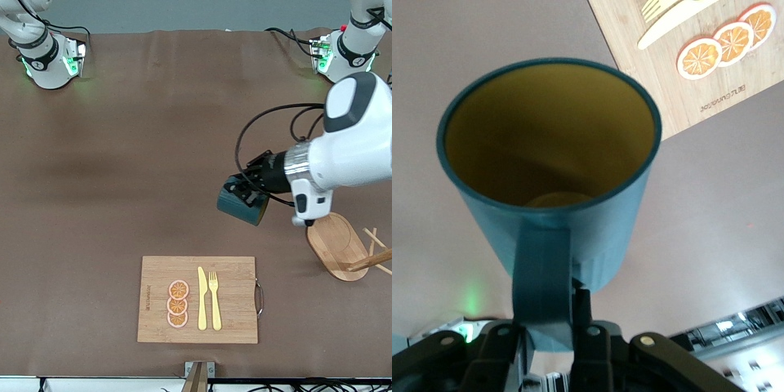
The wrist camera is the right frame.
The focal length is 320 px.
Ignore everything else; how wide is the cup at [558, 163]? Measure in cm. No need to be exact.

7

What's the depth of the cup at [558, 163] in this frame? Measure in cm. No need to be exact.

17

longest dimension the cup at [558, 163]
Measure in cm. No need to be exact.

10

